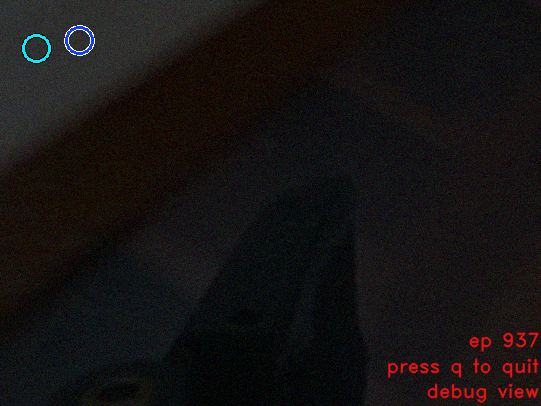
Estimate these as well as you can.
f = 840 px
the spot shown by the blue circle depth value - 0.279 m
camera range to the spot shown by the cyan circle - 0.274 m
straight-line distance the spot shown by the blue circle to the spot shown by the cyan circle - 0.012 m
